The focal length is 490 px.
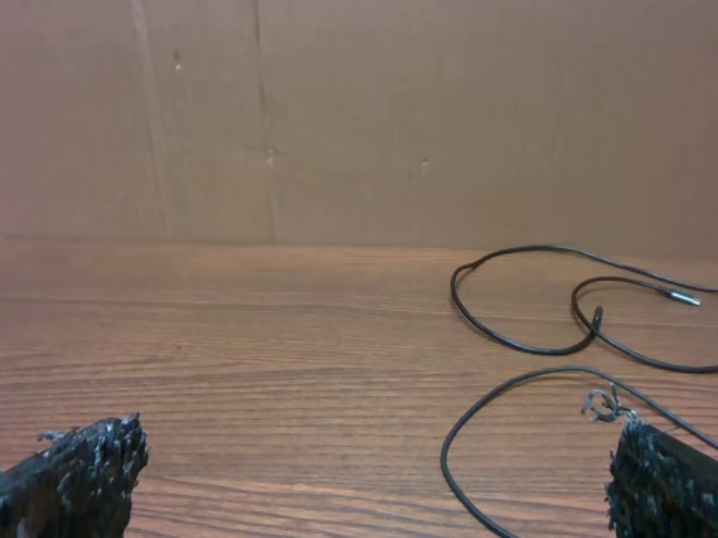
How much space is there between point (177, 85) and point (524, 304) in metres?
0.47

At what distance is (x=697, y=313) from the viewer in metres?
0.48

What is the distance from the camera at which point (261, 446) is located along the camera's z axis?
13.17 inches

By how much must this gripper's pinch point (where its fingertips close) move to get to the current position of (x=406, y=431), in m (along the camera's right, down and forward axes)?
(0.030, 0.081, 0.248)

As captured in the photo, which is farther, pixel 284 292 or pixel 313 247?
pixel 313 247

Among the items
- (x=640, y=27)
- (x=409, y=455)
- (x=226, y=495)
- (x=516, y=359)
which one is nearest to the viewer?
(x=226, y=495)

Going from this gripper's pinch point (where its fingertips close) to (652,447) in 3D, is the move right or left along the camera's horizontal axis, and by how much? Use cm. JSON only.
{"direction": "right", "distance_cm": 4.7}

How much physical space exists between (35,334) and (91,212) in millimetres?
241

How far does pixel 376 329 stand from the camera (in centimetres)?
46.0

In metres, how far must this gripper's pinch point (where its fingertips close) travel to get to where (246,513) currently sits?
0.23

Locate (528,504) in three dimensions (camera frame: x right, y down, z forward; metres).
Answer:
(0.102, 0.142, 0.286)

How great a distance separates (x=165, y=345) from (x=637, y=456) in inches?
16.74

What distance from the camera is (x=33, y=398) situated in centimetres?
38.5

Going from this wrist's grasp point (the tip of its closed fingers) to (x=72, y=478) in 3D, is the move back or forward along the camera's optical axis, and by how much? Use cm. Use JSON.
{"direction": "back", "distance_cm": 1.8}

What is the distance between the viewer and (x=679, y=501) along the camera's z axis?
75 millimetres

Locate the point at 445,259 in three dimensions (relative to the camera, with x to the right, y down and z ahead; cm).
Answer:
(10.8, -1.2, 60.0)

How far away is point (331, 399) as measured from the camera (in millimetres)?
375

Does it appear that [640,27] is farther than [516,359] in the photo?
Yes

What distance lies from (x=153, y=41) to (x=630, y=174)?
576 mm

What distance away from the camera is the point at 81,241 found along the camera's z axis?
2.198 ft

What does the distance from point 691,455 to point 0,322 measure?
0.58 meters

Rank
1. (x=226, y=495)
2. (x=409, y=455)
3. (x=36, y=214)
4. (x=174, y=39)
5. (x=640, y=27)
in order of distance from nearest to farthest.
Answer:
(x=226, y=495)
(x=409, y=455)
(x=640, y=27)
(x=174, y=39)
(x=36, y=214)

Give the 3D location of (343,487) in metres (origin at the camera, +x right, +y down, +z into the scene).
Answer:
(-0.009, 0.136, 0.302)

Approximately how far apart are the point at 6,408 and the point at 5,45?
1.453 ft

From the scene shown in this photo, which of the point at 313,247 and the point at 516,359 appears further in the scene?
the point at 313,247

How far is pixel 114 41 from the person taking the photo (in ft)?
1.84

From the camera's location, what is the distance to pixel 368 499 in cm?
29.3
